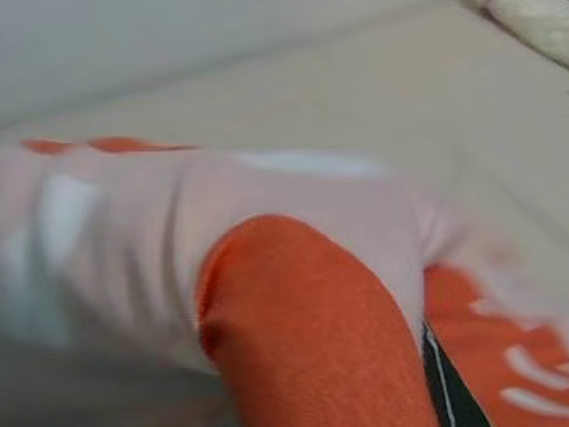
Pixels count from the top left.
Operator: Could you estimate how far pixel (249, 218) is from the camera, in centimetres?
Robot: 8.2 cm
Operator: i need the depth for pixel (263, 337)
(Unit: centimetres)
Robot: 6.6 cm
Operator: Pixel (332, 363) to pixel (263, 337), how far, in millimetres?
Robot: 8 mm
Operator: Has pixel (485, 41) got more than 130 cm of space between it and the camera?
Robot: no
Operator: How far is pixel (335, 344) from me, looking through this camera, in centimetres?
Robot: 6.3 cm
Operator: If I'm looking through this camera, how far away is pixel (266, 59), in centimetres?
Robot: 92.5 cm
